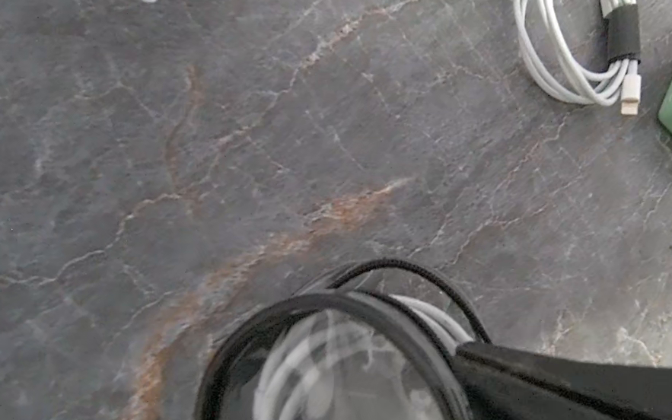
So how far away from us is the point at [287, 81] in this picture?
It's roughly 18 cm from the lens.

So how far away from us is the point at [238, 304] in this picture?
It's roughly 17 cm from the lens.

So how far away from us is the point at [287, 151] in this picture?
It's roughly 18 cm from the lens.

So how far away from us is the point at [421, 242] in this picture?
It's roughly 18 cm from the lens.

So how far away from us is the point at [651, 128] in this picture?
It's roughly 21 cm from the lens.

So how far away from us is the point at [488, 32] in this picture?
It's roughly 20 cm from the lens.

